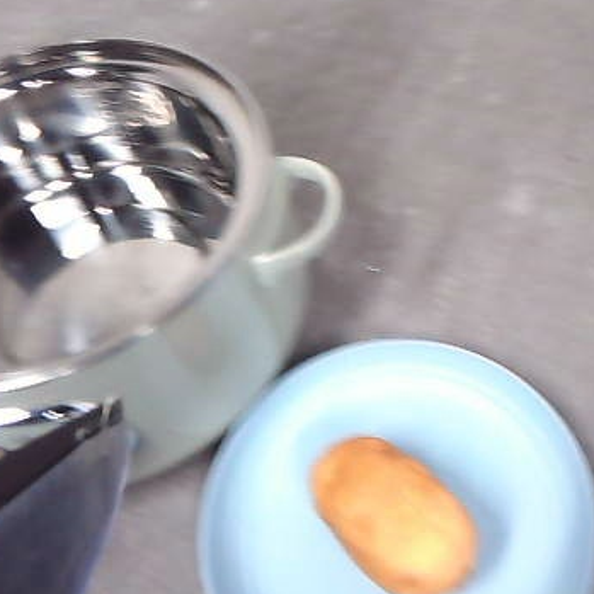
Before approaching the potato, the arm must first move 0.5in to the right and 6.4in down.
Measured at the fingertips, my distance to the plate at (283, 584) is 11.6in.
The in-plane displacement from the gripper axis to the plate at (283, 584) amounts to 1.7in to the left and 8.6in down.
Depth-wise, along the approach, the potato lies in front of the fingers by 6.8in.
